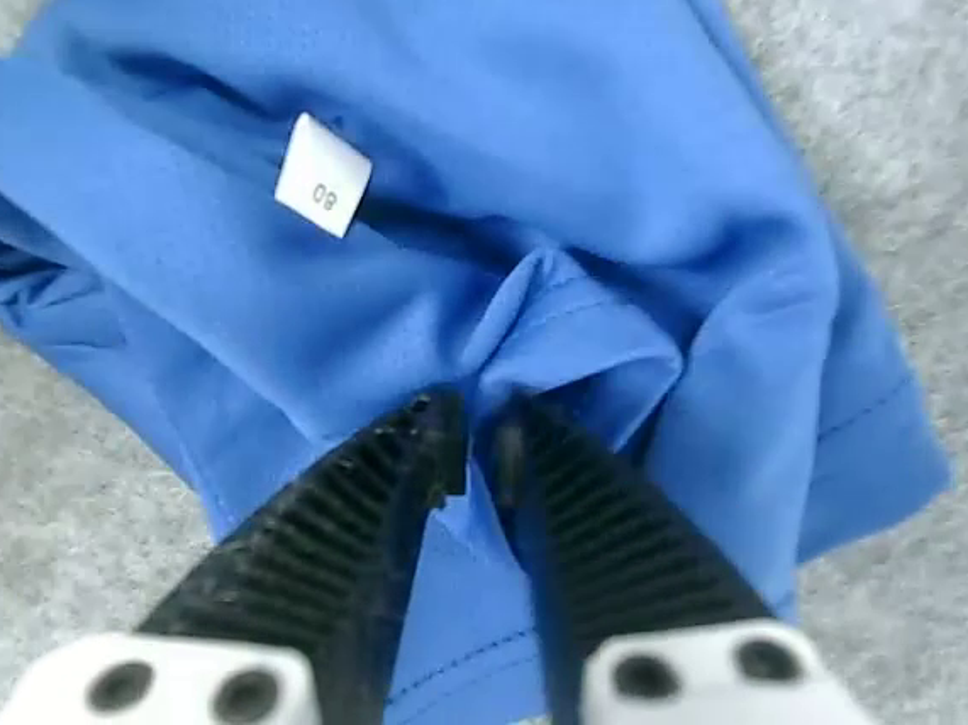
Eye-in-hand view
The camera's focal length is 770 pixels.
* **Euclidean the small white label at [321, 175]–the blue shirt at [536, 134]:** 1.3 inches
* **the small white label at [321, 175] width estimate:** 0.5 inches
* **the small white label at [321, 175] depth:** 4.6 inches
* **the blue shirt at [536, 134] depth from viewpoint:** 4.7 inches
